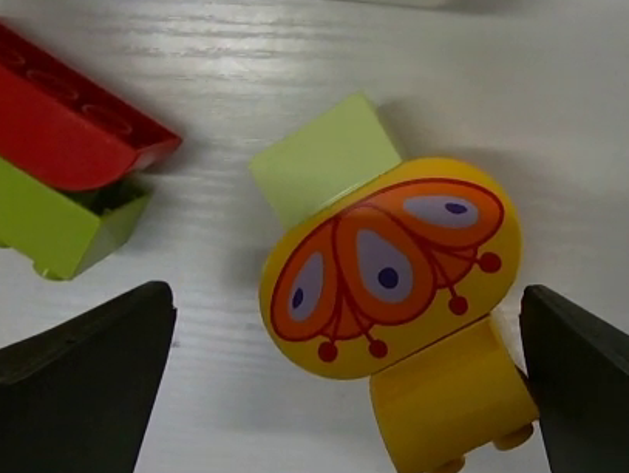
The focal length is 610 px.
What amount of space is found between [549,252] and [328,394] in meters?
0.079

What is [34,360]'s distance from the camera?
99mm

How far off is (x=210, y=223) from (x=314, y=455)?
81mm

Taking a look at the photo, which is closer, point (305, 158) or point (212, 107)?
point (305, 158)

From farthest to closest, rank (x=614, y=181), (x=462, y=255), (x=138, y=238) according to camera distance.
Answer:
(x=138, y=238) → (x=614, y=181) → (x=462, y=255)

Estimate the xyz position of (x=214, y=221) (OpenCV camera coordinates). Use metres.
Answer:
(-0.029, -0.004, 0.178)

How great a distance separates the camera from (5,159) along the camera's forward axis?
0.148 m

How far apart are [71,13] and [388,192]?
0.102 metres

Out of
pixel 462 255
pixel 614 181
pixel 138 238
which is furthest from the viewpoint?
pixel 138 238

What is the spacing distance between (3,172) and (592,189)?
0.493ft

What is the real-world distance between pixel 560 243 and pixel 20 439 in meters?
0.137

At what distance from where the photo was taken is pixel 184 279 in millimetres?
184

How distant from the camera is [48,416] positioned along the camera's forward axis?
0.322 ft

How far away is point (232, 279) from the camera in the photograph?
182mm

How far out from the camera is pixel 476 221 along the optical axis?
12.8 cm

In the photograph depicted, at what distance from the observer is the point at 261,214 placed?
0.175 meters

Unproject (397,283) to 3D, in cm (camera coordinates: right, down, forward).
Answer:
(1.8, 1.0, 13.3)

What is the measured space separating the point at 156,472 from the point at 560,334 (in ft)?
0.475

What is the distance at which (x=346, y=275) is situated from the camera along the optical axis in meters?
0.136

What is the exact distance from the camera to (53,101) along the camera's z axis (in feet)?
0.472

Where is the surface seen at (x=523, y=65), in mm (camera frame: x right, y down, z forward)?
(55, -45, 154)

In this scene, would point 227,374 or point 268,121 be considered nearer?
point 268,121

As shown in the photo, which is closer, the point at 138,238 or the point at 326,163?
the point at 326,163
